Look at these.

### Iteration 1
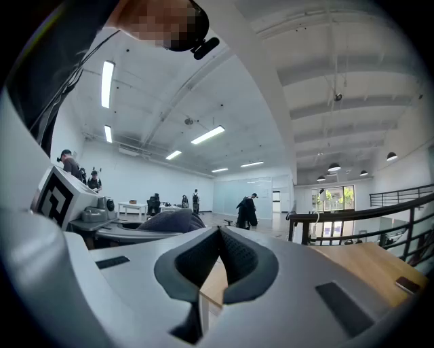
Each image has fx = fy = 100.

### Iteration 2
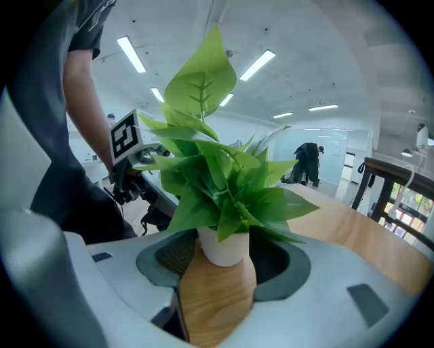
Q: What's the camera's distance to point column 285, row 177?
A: 172.5 centimetres
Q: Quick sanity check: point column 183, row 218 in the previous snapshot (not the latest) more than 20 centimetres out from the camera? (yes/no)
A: no
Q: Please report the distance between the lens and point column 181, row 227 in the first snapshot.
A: 12.8 centimetres
